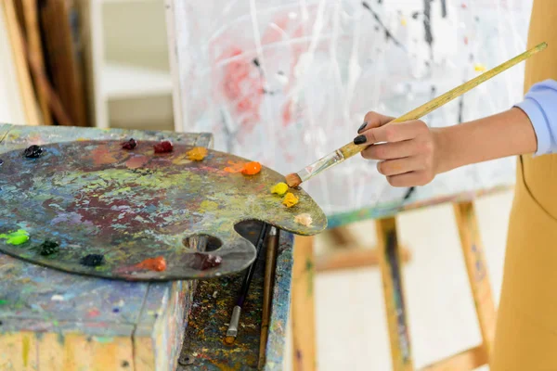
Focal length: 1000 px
Prompt: Compute the depth of the shirt cuff near (x=537, y=124) in camera coordinates.
Response: approximately 1.026 m

Prompt: The paintbrush near (x=407, y=117) — depth?
Response: approximately 1.031 m

Prompt: What's nearer the camera in this picture, pixel (x=348, y=108) or pixel (x=242, y=208)?
Response: pixel (x=242, y=208)

Prompt: Tell me how far into the scene pixel (x=305, y=31) sits, measured from the camera.
Response: approximately 1.277 m

Prompt: distance camera pixel (x=535, y=182)
Response: approximately 1.133 m

